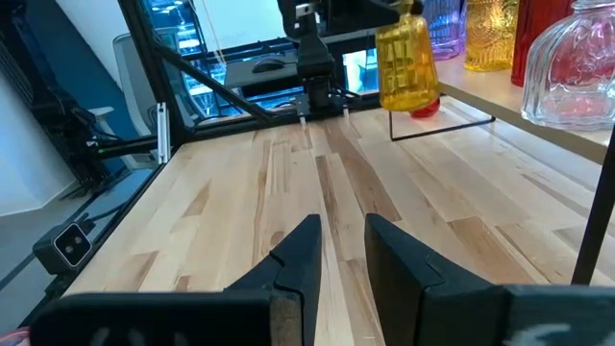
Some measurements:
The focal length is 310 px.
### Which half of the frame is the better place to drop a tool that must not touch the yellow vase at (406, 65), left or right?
left

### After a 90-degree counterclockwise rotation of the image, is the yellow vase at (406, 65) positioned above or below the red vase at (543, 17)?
below

